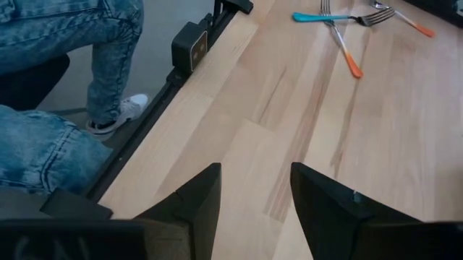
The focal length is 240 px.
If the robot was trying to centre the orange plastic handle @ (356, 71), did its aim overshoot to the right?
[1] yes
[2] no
[2] no
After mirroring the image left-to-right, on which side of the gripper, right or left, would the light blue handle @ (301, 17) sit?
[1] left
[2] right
[1] left
